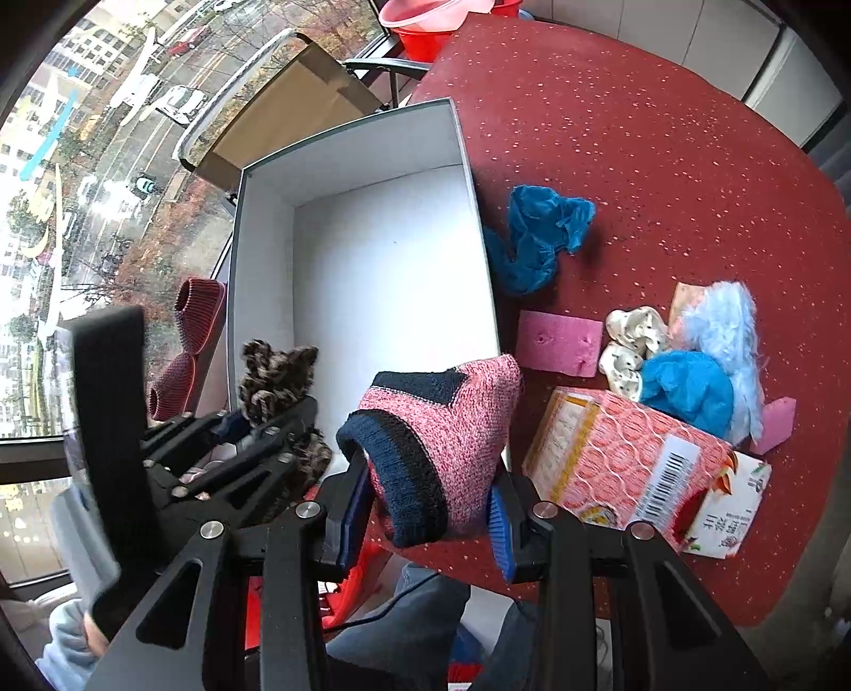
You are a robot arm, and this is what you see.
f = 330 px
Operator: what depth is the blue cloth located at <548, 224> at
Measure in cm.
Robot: 23.1
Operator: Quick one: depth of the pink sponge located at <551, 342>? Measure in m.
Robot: 0.236
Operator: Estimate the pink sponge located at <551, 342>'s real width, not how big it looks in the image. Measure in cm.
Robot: 4.3
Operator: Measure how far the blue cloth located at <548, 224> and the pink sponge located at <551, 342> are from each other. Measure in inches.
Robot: 3.7
